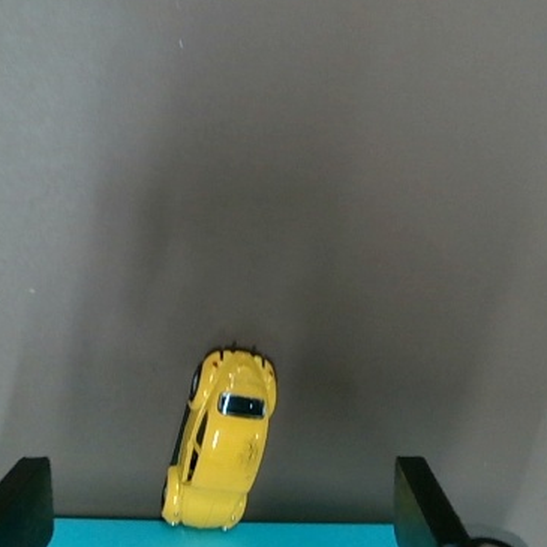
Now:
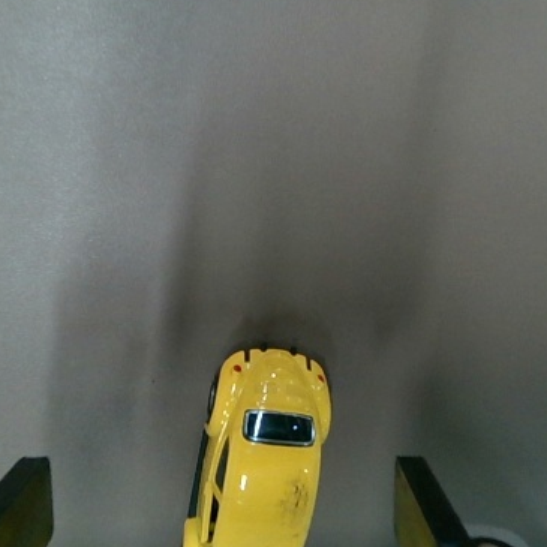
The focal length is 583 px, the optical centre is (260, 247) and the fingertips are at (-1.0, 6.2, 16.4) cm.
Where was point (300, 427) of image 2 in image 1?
[255, 406]
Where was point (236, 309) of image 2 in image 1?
[214, 320]
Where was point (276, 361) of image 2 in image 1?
[241, 360]
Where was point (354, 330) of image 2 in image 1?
[295, 339]
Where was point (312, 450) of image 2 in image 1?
[262, 421]
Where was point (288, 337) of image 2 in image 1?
[250, 342]
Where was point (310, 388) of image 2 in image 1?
[263, 380]
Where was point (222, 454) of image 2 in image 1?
[202, 422]
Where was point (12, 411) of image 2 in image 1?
[54, 387]
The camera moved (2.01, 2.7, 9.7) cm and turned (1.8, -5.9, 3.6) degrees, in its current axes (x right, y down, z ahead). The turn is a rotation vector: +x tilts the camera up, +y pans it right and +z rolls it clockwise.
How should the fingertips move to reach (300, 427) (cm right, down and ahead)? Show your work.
Match in image 1: (255, 406)
Lens distortion: small
With the camera's turn undone = (255, 406) rotated by (-1.8, 5.9, -3.6) degrees = (326, 425)
Parallax in x = 326 - 300 = 26 px
Pixels from centre = 326 - 260 = 66 px
Depth = (focal length · move right - pixels from centre · move ahead) / parallax = (583 · 2.01 - 66 · 9.7) / 26 = (1171.83 - 640.2) / 26 = 531.63 / 26 = 20.4 cm
Right of the camera = (x - centre x) · depth / focal length = (300 - 260) · 20.4 / 583 = 1.4 cm
Down from the camera = (y - centre y) · depth / focal length = (427 - 247) · 20.4 / 583 = 6.3 cm
Offset = (right, down, depth) - fingertips = (1.4, 6.3, 20.4) - (-1.0, 6.2, 16.4) = (2.4, 0.1, 4.0) cm
Between the fingers? no
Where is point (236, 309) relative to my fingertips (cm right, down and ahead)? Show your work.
Match in image 1: (214, 320)
Lens distortion: small
With the camera's turn undone = (214, 320) rotated by (-1.8, 5.9, -3.6) degrees = (279, 339)
Parallax in x = 279 - 236 = 43 px
Pixels from centre = 279 - 260 = 19 px
Depth = (focal length · move right - pixels from centre · move ahead) / parallax = (583 · 2.01 - 19 · 9.7) / 43 = (1171.83 - 184.3) / 43 = 987.53 / 43 = 23.0 cm
Right of the camera = (x - centre x) · depth / focal length = (236 - 260) · 23.0 / 583 = -0.9 cm
Down from the camera = (y - centre y) · depth / focal length = (309 - 247) · 23.0 / 583 = 2.4 cm
Offset = (right, down, depth) - fingertips = (-0.9, 2.4, 23.0) - (-1.0, 6.2, 16.4) = (0.1, -3.8, 6.6) cm
Between the fingers? no
